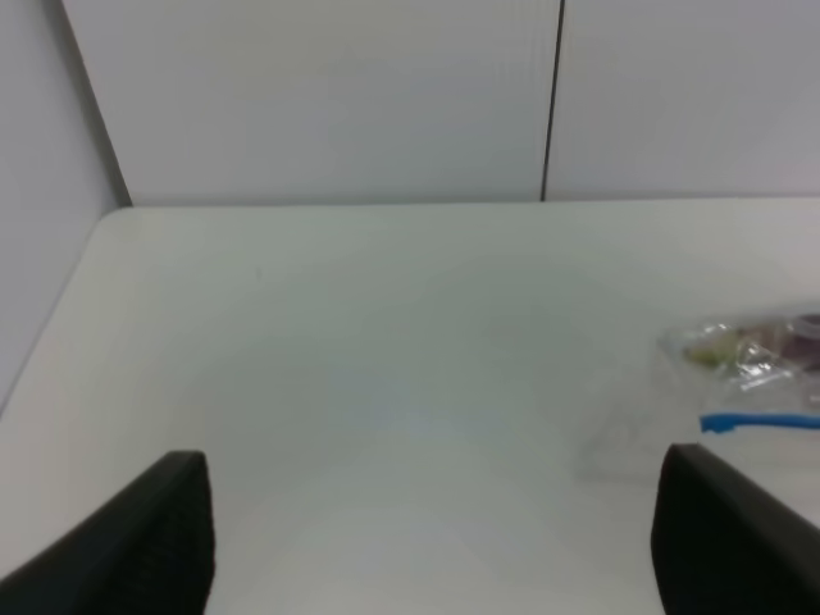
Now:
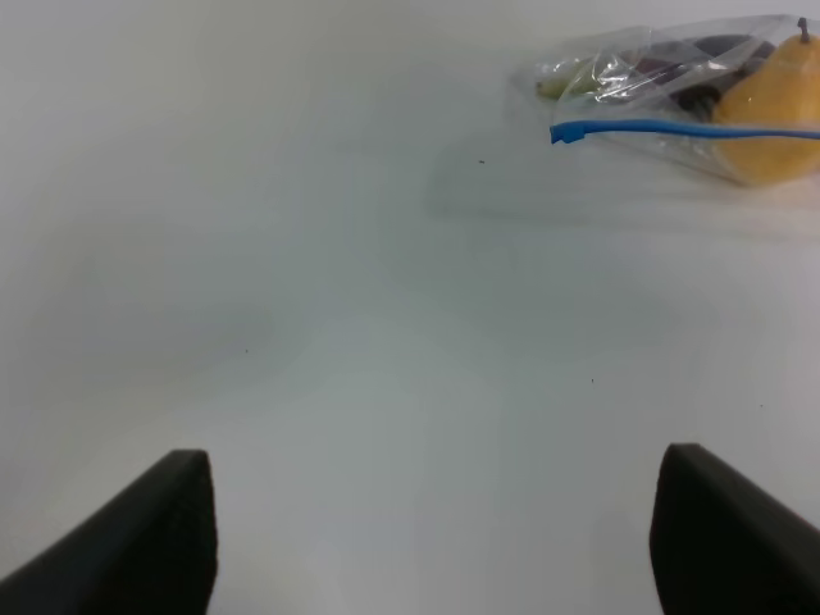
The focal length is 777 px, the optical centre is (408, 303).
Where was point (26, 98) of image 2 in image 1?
[241, 363]
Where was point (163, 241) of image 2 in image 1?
[353, 503]
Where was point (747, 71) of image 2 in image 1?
out of view
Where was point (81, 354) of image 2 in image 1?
out of view
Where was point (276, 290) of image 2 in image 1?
[452, 556]
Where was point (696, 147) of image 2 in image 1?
out of view
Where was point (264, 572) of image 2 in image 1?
out of view
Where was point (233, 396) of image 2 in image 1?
out of view
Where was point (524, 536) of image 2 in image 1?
out of view
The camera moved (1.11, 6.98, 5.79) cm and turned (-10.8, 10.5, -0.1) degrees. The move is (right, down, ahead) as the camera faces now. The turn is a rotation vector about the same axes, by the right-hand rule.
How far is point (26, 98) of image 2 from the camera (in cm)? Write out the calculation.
In image 1: (241, 363)
Lens distortion: small
With the camera's turn undone = (241, 363) rotated by (10.8, -10.5, 0.1) degrees = (83, 214)
Shift in y = 214 - 98 = 116 px
Pixels from centre = 214 - 303 = -89 px
Depth = (focal length * move down - pixels from centre * move ahead) / shift = (777 * 6.98 - (-89) * 5.79) / 116 = (5423.46 - (-515.31)) / 116 = 5938.77 / 116 = 51.2 cm
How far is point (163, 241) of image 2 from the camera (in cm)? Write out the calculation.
In image 1: (353, 503)
Lens distortion: small
With the camera's turn undone = (353, 503) rotated by (10.8, -10.5, 0.1) degrees = (210, 355)
Shift in y = 355 - 241 = 114 px
Pixels from centre = 355 - 303 = 52 px
Depth = (focal length * move down - pixels from centre * move ahead) / shift = (777 * 6.98 - 52 * 5.79) / 114 = (5423.46 - 301.08) / 114 = 5122.38 / 114 = 44.9 cm
